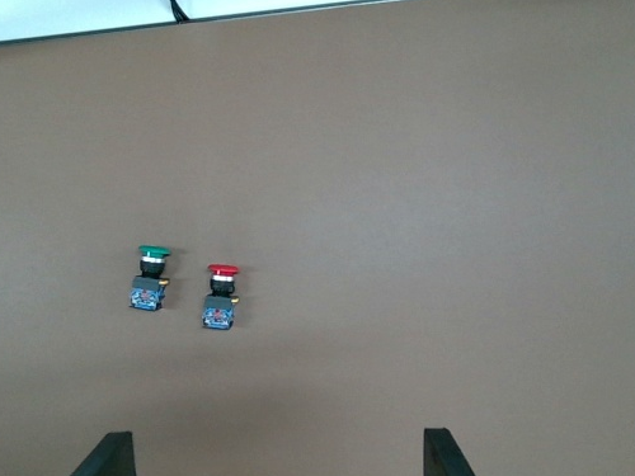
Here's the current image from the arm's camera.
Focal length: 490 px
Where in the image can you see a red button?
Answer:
(221, 293)
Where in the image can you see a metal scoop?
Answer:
I can't see the metal scoop here.
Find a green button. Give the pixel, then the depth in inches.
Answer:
(149, 277), 24.1 in
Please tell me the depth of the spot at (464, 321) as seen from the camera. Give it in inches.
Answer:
24.4 in
